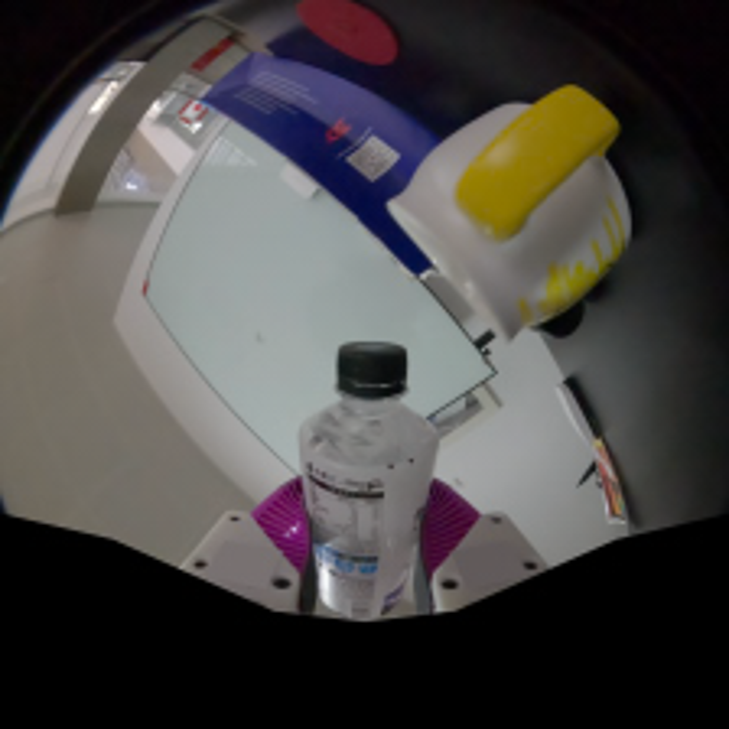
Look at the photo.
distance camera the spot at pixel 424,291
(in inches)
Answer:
Looks like 27.7 in.
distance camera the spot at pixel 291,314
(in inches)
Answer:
Looks like 32.7 in.
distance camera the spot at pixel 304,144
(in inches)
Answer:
Looks like 7.5 in.
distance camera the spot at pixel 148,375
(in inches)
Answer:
Looks like 63.5 in.
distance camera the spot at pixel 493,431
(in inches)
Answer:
Looks like 50.0 in.
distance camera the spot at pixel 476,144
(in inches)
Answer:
Looks like 2.4 in.
